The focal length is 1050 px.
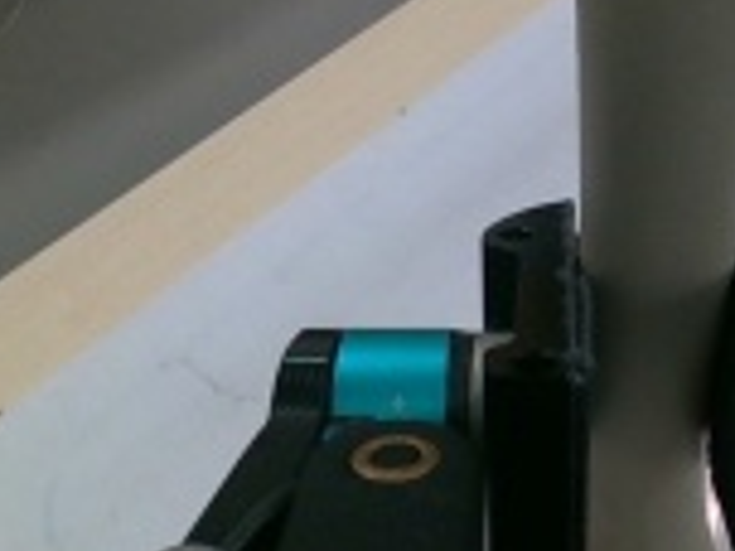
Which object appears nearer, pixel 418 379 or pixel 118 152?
pixel 418 379

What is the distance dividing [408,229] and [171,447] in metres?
0.120

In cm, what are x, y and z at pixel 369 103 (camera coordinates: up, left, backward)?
(7.9, -0.3, -48.4)

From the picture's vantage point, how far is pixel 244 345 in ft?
1.305

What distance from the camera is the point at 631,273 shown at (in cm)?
9.1

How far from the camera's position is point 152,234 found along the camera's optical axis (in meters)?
0.457

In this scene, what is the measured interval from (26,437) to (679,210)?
0.342 metres

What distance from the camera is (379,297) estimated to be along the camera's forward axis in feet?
1.311

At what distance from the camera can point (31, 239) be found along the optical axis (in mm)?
1394

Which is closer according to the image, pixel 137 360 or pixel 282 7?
pixel 137 360

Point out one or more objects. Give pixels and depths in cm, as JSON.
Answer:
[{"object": "white shaft", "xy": [703, 60], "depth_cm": 7.4}]

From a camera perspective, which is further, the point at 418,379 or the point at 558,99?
the point at 558,99

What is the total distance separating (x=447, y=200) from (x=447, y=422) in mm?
344

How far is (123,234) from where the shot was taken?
0.462 m

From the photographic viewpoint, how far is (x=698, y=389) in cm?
9.9

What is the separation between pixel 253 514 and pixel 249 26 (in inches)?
61.64

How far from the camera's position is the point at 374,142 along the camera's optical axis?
45.1cm

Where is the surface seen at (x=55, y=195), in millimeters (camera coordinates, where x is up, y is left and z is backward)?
(104, 392, -1434)
